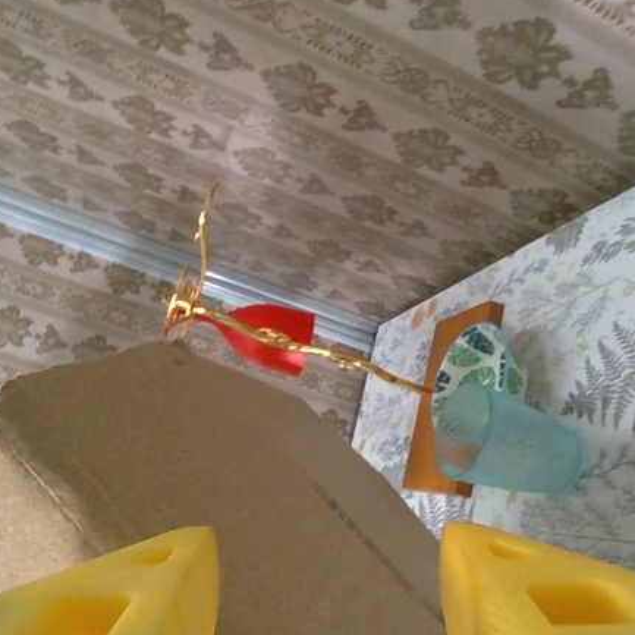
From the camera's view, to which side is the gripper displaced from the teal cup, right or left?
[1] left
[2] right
[1] left
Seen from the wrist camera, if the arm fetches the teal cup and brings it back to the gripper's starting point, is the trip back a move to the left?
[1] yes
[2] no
[1] yes
